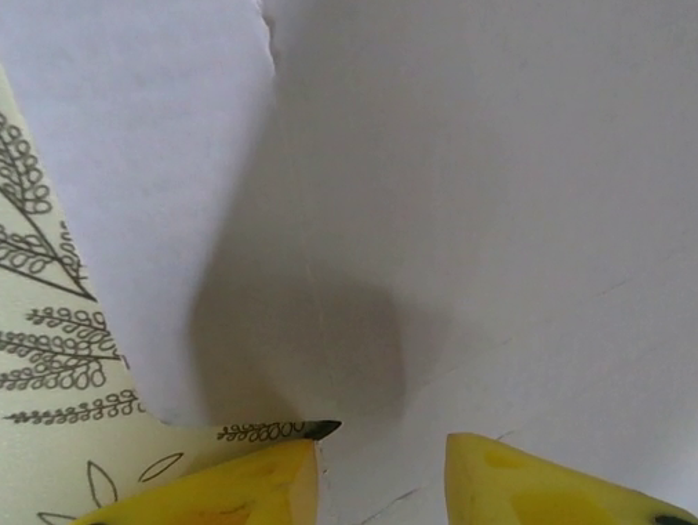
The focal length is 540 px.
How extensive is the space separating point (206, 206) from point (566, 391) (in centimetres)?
10.5

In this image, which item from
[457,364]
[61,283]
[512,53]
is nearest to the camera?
[61,283]

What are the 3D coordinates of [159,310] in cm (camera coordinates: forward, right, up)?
(7.4, -2.6, -0.6)

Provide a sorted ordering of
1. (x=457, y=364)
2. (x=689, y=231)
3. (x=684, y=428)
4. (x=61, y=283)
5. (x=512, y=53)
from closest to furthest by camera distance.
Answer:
(x=61, y=283), (x=512, y=53), (x=457, y=364), (x=689, y=231), (x=684, y=428)

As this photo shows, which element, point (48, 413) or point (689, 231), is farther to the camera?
point (689, 231)

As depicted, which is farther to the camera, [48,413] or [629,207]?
[629,207]

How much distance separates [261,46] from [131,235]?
2.9 centimetres

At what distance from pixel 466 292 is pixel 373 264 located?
0.078ft

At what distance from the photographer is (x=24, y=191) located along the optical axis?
0.06m

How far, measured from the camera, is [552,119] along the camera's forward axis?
9.8 centimetres

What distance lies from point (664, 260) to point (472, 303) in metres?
0.07

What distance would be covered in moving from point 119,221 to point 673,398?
0.18 metres

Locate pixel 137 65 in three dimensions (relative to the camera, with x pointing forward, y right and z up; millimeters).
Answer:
(62, -24, 22)

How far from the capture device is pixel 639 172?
0.12 meters

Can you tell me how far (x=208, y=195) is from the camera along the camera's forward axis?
72 mm

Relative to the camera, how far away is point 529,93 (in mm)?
93

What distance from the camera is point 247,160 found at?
0.07 m

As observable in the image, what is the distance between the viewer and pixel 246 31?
67 millimetres

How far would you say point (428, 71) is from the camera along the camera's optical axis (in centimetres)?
8.2

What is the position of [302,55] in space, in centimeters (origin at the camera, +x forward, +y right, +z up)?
(7.1, -0.6, 2.7)

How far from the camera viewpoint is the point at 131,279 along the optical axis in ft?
0.23

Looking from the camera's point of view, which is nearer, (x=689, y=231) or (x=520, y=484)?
(x=520, y=484)

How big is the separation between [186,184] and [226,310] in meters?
0.02
